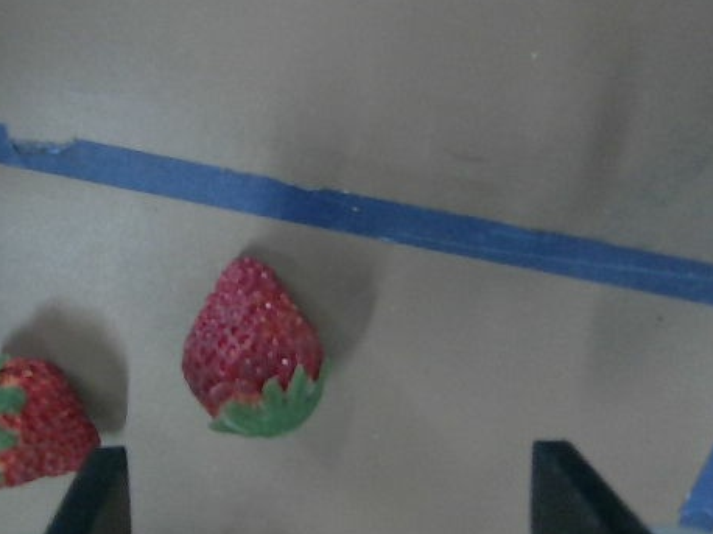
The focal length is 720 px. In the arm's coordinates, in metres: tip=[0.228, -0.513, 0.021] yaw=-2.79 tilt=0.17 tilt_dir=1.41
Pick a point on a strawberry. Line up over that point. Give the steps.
Strawberry: at (252, 344)
Where the gripper would land: (328, 407)
Offset right in the picture ≈ -0.016 m
Offset up in the picture ≈ 0.030 m
Picture right, in the arm's axes = (cos(yaw), sin(yaw)) = (cos(-2.79), sin(-2.79)) = (-0.939, -0.344)
Picture up, in the arm's axes = (-sin(yaw), cos(yaw)) = (0.344, -0.939)
Move = offset right × picture right + offset up × picture up = -0.016 × (-0.939, -0.344) + 0.030 × (0.344, -0.939) = (0.025, -0.023) m
Goal = tip + move = (0.228, -0.513) + (0.025, -0.023) = (0.253, -0.536) m
Distance to move = √(0.025² + (-0.023)²) = 0.034 m
Lined up before moving (within 0.02 m)? 0.034 ≥ 0.02, so no
